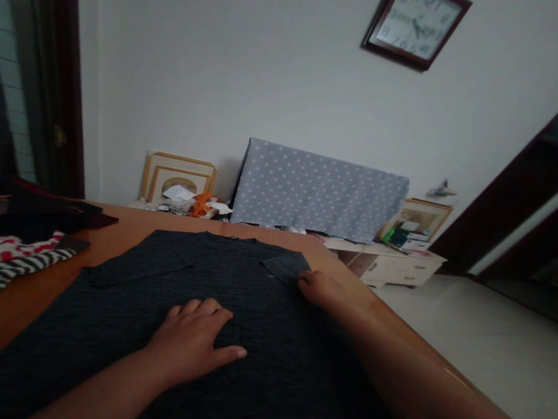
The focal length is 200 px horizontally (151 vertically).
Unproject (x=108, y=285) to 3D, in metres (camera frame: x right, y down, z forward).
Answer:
(-0.331, 0.195, 0.329)

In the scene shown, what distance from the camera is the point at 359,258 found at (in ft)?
5.77

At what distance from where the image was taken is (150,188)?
1364mm

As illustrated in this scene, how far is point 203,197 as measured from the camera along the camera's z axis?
1320 mm

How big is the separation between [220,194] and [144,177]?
59.5 centimetres

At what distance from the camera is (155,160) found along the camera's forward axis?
132.3cm

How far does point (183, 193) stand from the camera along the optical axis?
1339 millimetres

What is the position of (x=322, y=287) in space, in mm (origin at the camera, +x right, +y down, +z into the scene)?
(87, 213, 415)

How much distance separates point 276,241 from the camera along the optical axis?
2.470ft

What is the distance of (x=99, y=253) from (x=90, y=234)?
130 millimetres

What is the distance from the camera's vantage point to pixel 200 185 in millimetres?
1432

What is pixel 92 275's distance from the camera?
0.34m

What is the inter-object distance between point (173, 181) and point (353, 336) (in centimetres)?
152.0

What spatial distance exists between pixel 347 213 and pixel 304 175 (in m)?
0.57

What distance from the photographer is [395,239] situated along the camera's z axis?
219.6 centimetres

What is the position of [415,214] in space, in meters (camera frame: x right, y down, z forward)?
(1.360, 0.077, 2.245)

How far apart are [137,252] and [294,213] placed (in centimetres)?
119.8

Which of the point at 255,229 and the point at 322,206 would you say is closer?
the point at 255,229

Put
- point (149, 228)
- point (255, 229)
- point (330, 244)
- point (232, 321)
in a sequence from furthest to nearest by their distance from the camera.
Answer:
point (330, 244) > point (255, 229) > point (149, 228) > point (232, 321)

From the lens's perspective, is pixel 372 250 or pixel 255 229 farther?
pixel 372 250

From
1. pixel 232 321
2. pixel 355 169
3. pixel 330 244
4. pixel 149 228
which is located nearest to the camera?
pixel 232 321

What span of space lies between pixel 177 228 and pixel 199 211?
644 millimetres

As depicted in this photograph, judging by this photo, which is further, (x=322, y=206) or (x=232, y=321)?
(x=322, y=206)
